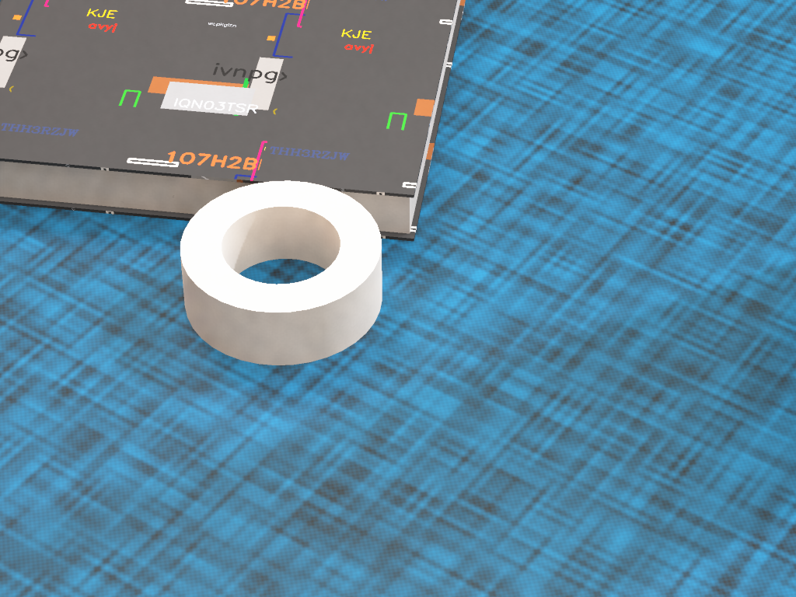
In this picture, how far from the camera is the spot at pixel 83,228? Roughly is fine. Reply in plain English.
=> It's roughly 67 cm from the lens.
camera to the spot at pixel 694,319 distance pls
Roughly is fine. Reply in plain English.
=> Depth: 64 cm.
What's the length of the vector from the spot at pixel 258,22 to the spot at pixel 83,228? Roughly is fine. Reply in plain English.
=> About 9 cm apart.
How far is the spot at pixel 343,122 from where the picture was taken? Roughly is fine. Reply in plain English.
=> That's 68 cm.
Between the spot at pixel 343,122 and the spot at pixel 327,31, how far is it? Roughly is fine. Reply in plain English.
=> Around 4 cm.
What's the range from the camera to the spot at pixel 295,109? Roughly is fine. Reply in plain English.
=> About 68 cm from the camera.
